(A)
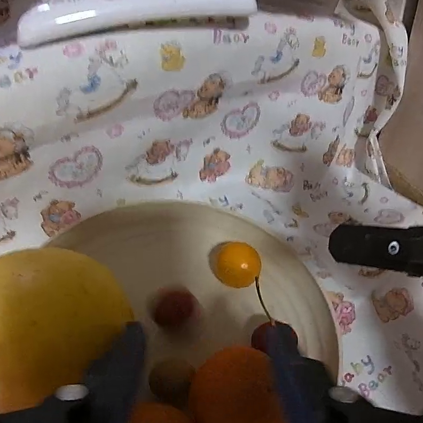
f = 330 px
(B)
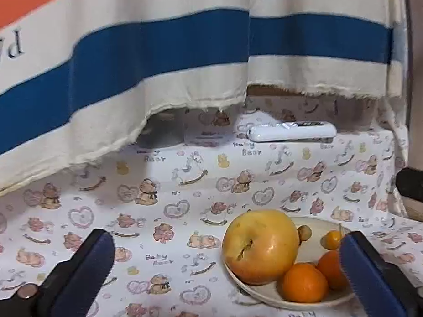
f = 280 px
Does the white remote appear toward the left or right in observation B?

Right

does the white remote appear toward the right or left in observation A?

Left

